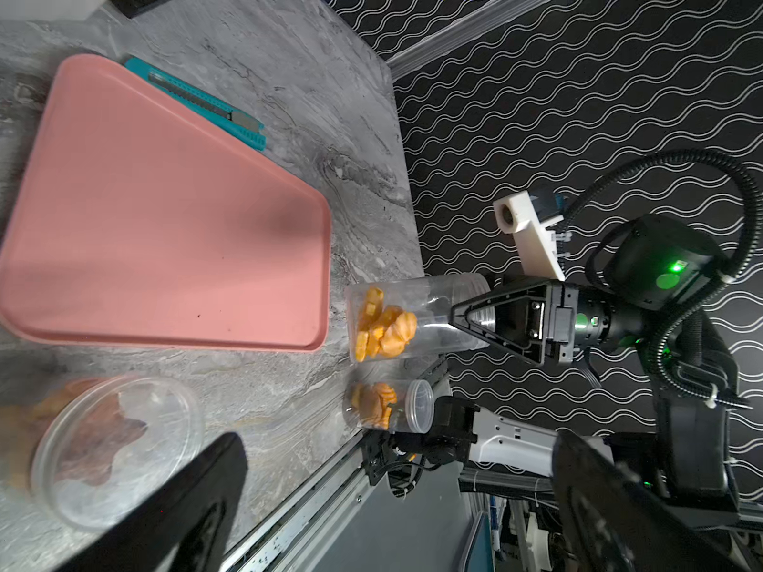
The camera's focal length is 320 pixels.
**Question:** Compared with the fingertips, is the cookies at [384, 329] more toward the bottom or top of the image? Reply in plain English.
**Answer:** The cookies at [384, 329] is closer to the top edge than the fingertips.

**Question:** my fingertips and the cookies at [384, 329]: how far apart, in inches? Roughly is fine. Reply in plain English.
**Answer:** Straight-line range from the fingertips to the cookies at [384, 329]: 7 inches.

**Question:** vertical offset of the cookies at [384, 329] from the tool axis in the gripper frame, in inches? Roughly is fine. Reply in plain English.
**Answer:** For the arm to point straight at the cookies at [384, 329], its up/down shift in the tool frame is 3 inches down.

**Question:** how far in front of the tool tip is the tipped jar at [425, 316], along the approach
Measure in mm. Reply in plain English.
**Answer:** Depth-wise, along the approach, the tipped jar at [425, 316] lies in front of the fingers by 169 millimetres.

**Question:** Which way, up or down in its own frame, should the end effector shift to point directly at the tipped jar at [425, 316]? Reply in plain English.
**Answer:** In gripper coordinates, the vertical direction toward the tipped jar at [425, 316] is down.

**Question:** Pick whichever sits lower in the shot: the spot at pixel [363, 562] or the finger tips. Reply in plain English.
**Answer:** In the shot, the spot at pixel [363, 562] appears lower than the finger tips.

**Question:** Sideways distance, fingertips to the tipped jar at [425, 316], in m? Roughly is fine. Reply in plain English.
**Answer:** The side-to-side move that centers the gripper on the tipped jar at [425, 316] is 0.02 metres to the right.

